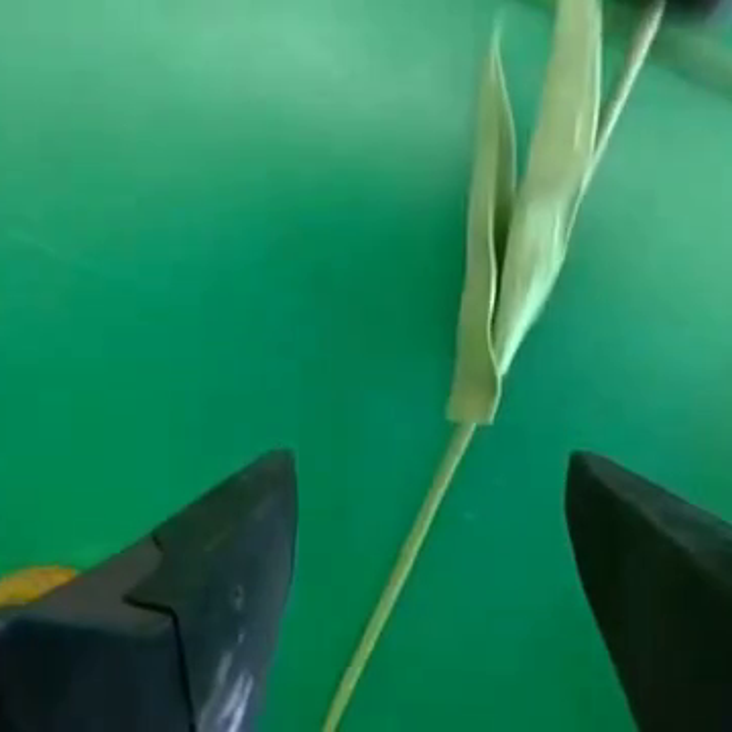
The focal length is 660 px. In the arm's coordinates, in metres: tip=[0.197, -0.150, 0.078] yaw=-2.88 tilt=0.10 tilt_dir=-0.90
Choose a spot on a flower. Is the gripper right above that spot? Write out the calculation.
Flower: at (521, 224)
Spot straight below the gripper: (421, 356)
Offset right in the image: about 0.027 m
Offset up in the image: about 0.038 m
Image right, in the arm's axes = (cos(yaw), sin(yaw)) = (cos(-2.88), sin(-2.88)) = (-0.966, -0.259)
Image up, in the arm's axes = (-sin(yaw), cos(yaw)) = (0.259, -0.966)
Move = offset right * image right + offset up * image up = 0.027 * (-0.966, -0.259) + 0.038 * (0.259, -0.966) = (-0.016, -0.044) m
Goal = tip + move = (0.197, -0.150) + (-0.016, -0.044) = (0.181, -0.194) m
Length of the move = sqrt((-0.016)^2 + (-0.044)^2) = 0.047 m
Lined up (within 0.02 m)? 0.047 >= 0.02, so no
